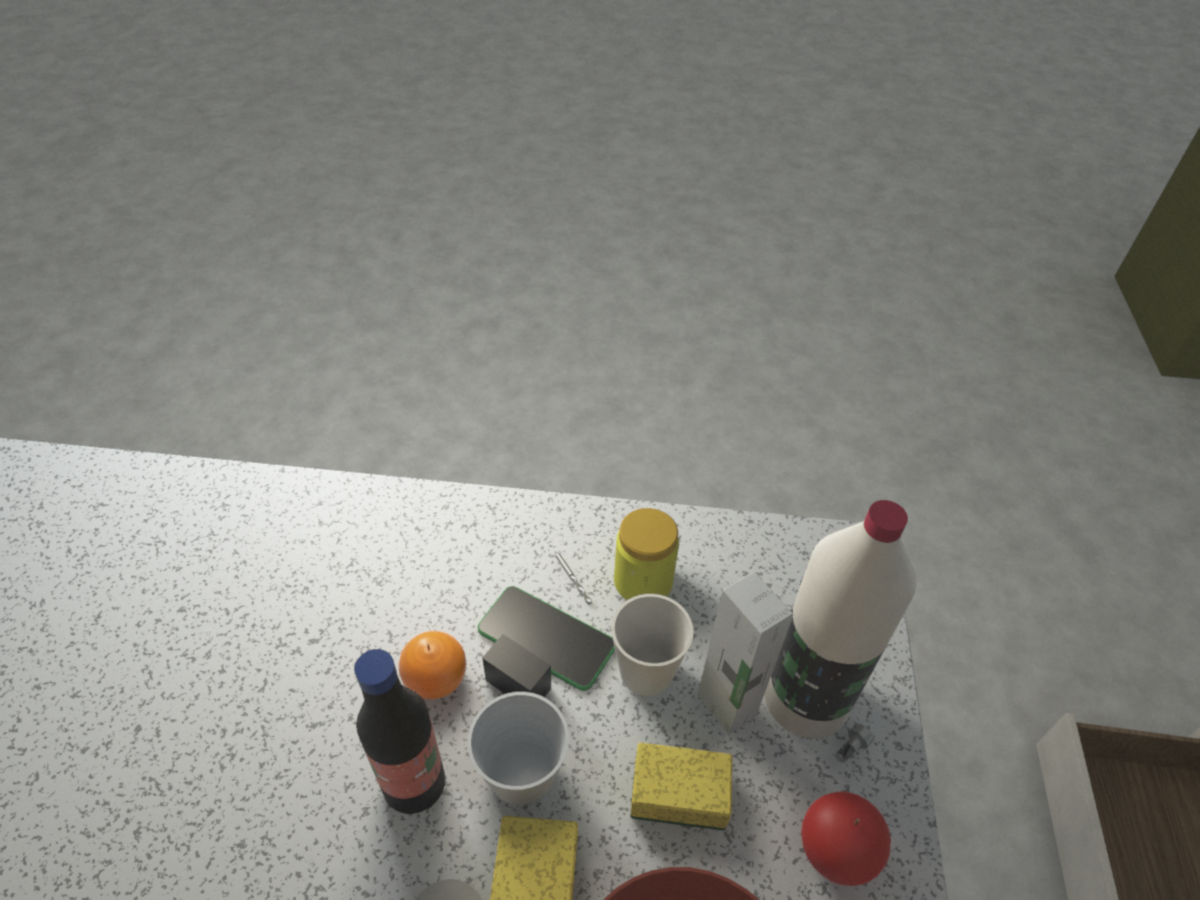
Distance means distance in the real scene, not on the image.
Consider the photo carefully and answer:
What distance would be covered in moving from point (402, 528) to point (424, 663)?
8.86 inches

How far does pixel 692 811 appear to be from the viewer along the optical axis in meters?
0.791

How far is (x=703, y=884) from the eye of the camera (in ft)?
2.408

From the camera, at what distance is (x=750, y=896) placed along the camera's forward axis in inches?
28.10

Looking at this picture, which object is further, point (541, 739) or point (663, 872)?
point (541, 739)

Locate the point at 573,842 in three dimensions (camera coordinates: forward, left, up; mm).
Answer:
(771, 23, -346)

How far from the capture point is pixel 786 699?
853mm

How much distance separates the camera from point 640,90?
10.240 feet

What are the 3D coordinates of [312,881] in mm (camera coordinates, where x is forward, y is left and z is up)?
(779, 256, -384)

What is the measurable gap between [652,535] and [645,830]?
0.284m

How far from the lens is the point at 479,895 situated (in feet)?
2.486

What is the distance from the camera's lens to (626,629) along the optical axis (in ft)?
2.961

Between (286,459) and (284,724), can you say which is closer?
(284,724)

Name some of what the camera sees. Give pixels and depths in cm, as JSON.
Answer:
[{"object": "cup", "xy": [518, 746], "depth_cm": 86.2}, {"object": "sponge", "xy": [682, 786], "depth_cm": 80.4}]

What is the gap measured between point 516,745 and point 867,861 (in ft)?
1.105

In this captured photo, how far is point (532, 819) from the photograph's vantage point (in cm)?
78.3

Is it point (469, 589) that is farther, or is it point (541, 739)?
point (469, 589)

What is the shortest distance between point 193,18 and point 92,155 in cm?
102.6
